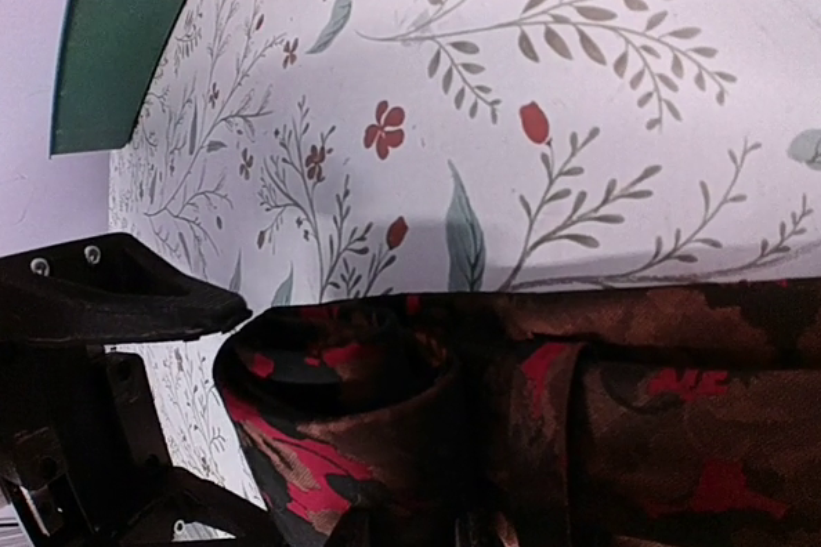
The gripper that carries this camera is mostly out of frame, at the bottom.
### Quick one: gripper-relative move to the fabric at (x=650, y=435), all three components? In centimetres, please. Number only. Use signs: + is left and up and forward.
[-3.6, 3.9, -1.4]

### How far apart are the jaw tips and the floral cloth at (x=362, y=127)? In centimetres, please. Number only.
10.7

